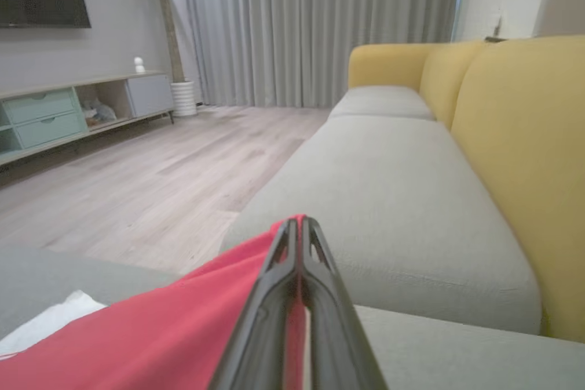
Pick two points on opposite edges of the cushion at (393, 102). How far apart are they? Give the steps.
Real span ≈ 50.9 cm
Endpoints: (340, 101), (424, 103)
Apparent span = sqrt((424 - 340)^2 + (103 - 101)^2) = 84 px
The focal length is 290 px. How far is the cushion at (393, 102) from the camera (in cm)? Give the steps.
Depth = focal length * real span / apparent span = 290 * 50.9 / 84 = 175.7 cm
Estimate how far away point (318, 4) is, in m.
2.970
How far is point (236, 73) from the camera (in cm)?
351.9
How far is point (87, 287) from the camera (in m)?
0.386
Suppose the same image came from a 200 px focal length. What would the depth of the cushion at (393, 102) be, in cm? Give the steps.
Depth = focal length * real span / apparent span = 200 * 50.9 / 84 = 121.2 cm
